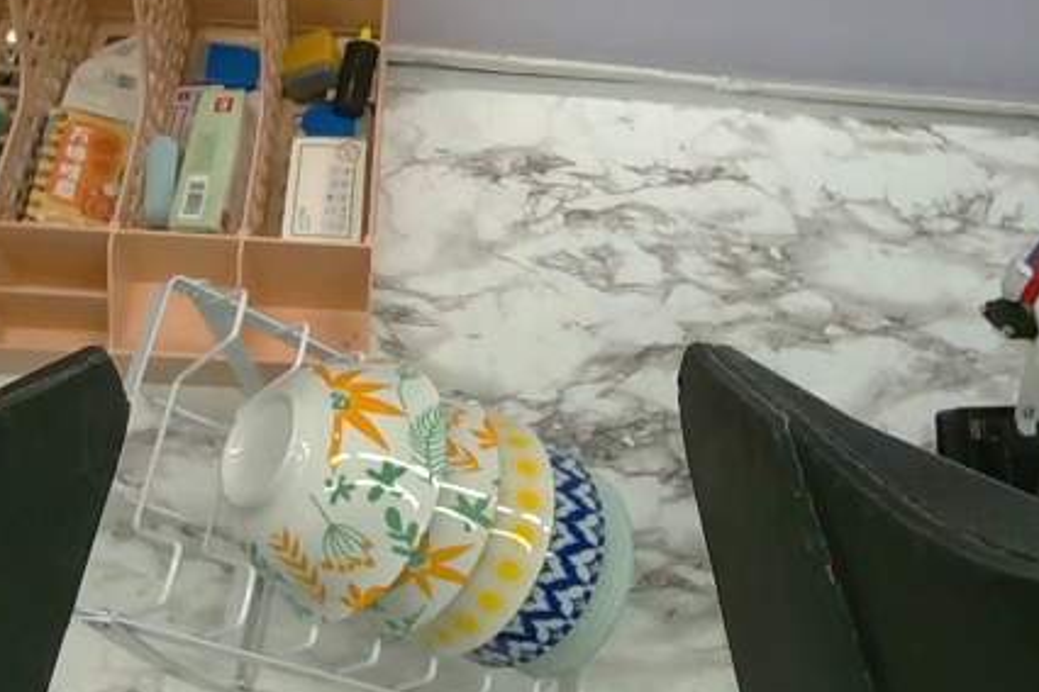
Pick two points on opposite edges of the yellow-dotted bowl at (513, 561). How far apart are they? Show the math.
Real size ≈ 10.2 cm
Edge pixels: (458, 652), (537, 440)
Size in pixels = sqrt((537 - 458)^2 + (652 - 440)^2) = 226 px
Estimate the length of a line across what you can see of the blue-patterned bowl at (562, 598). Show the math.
Real size ≈ 9.8 cm
Edge pixels: (513, 666), (588, 473)
Size in pixels = sqrt((588 - 513)^2 + (666 - 473)^2) = 207 px
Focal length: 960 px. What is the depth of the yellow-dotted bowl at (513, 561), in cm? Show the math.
Depth = focal length * real size / size in pixels = 960 * 10.2 / 226 = 43.3 cm
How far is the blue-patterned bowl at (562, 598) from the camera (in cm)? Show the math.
Depth = focal length * real size / size in pixels = 960 * 9.8 / 207 = 45.4 cm
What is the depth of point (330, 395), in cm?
40.2
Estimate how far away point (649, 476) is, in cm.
63.3
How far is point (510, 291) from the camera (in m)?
0.70
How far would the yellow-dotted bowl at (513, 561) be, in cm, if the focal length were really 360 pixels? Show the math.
Depth = focal length * real size / size in pixels = 360 * 10.2 / 226 = 16.2 cm
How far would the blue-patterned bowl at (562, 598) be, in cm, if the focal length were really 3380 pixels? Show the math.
Depth = focal length * real size / size in pixels = 3380 * 9.8 / 207 = 160.0 cm
